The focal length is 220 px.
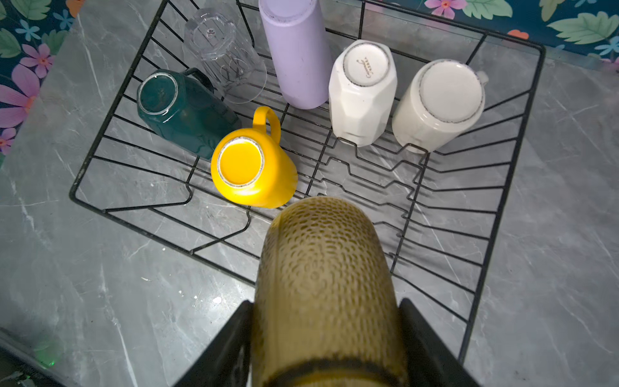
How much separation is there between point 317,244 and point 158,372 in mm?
426

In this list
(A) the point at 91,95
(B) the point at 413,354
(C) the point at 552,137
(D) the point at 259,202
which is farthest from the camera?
(A) the point at 91,95

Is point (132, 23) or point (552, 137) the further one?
point (132, 23)

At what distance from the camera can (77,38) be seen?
430 millimetres

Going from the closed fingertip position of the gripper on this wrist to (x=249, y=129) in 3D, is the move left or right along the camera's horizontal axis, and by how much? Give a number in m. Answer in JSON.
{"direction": "left", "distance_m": 0.078}

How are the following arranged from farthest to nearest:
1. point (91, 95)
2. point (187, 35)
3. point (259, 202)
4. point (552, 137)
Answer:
point (91, 95) > point (552, 137) > point (187, 35) > point (259, 202)

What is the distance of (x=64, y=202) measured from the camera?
0.386 metres

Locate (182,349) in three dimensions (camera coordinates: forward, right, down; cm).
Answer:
(33.3, -21.1, 23.2)

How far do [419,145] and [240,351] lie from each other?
10.70 inches

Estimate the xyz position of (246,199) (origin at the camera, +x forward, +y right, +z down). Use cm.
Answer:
(23.3, -7.8, 1.1)

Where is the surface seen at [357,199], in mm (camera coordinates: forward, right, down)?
(333, 59, 16)

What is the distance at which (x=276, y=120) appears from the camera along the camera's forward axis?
0.291 m

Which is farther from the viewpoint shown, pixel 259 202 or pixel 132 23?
pixel 132 23

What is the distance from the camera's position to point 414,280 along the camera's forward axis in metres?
0.316

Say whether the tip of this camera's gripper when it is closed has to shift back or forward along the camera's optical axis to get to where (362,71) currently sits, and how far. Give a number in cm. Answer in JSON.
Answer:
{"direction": "forward", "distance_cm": 11.7}

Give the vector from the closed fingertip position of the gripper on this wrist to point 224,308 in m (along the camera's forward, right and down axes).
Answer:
(0.241, -0.149, 0.123)

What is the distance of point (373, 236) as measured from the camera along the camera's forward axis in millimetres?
98

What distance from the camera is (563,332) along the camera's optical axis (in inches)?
11.40

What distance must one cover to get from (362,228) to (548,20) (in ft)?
1.456

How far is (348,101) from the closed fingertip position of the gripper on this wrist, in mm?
187

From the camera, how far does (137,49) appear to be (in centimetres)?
41.4

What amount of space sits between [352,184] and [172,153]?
31.6 cm

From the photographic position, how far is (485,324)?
0.983 ft

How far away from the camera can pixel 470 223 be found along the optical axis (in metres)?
0.320

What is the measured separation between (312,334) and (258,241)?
0.294m

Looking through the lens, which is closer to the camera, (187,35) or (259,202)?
(259,202)

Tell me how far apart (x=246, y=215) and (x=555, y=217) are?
459 mm
